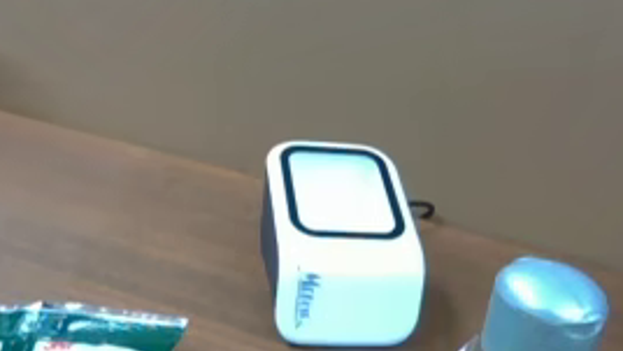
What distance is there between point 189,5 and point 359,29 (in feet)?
0.501

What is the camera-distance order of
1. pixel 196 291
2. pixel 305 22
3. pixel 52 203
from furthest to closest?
pixel 305 22, pixel 52 203, pixel 196 291

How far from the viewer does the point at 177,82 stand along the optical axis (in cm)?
68.4

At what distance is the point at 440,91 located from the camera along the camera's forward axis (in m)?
0.610

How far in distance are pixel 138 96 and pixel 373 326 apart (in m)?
0.360

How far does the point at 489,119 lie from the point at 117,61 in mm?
339

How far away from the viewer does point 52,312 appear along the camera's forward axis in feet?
1.369

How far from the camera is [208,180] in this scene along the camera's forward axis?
660mm

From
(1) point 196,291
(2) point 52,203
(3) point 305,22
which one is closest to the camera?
(1) point 196,291

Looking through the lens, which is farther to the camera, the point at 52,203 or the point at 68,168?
the point at 68,168

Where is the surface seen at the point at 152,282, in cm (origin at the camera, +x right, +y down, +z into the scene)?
(-10.6, 7.1, 49.1)

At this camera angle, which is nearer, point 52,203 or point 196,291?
point 196,291

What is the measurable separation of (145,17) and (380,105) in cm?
22.6

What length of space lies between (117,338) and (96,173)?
278 mm

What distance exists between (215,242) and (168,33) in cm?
21.8

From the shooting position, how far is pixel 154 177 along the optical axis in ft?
2.132

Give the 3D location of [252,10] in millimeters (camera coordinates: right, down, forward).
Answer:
(-51, -138, 638)

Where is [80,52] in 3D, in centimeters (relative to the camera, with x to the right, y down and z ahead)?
(-22.0, -11.7, 70.8)

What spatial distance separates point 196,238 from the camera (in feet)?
1.820

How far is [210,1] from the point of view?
0.648 meters

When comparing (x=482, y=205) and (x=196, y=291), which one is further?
(x=482, y=205)

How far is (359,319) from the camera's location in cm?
44.9

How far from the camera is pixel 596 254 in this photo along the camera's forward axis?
61.4 centimetres
